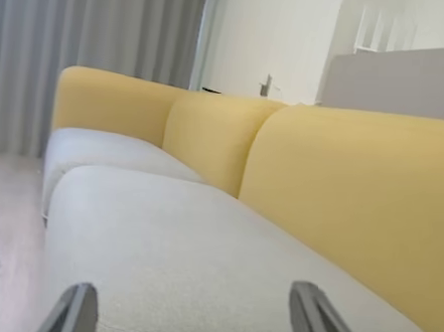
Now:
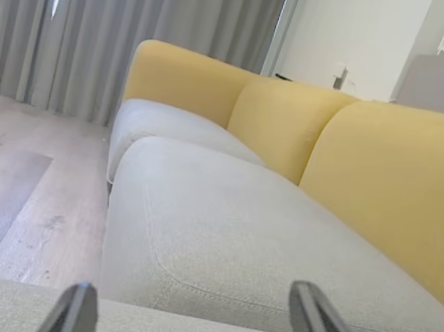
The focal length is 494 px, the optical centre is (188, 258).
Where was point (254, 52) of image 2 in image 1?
[179, 69]
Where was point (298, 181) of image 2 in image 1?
[237, 195]
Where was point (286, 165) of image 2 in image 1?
[223, 179]
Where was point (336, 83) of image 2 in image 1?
[262, 90]
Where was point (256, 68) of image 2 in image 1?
[183, 84]
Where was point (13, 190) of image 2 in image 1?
out of view
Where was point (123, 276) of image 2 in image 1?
hidden
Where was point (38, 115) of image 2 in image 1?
out of view
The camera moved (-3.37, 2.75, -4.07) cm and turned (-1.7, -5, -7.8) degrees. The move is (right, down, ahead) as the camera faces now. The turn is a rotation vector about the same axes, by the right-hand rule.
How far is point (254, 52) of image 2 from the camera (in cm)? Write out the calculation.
In image 1: (179, 69)
Lens distortion: small
With the camera's turn undone = (179, 69) rotated by (1.7, 5, 7.8) degrees = (249, 55)
Shift in x = 249 − 254 = -5 px, too small to triangulate
Estimated depth ≈ 355.4 cm
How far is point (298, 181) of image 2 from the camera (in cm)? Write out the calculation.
In image 1: (237, 195)
Lens distortion: small
With the camera's turn undone = (237, 195) rotated by (1.7, 5, 7.8) degrees = (290, 189)
Shift in x = 290 − 298 = -8 px, too small to triangulate
Estimated depth ≈ 175.8 cm
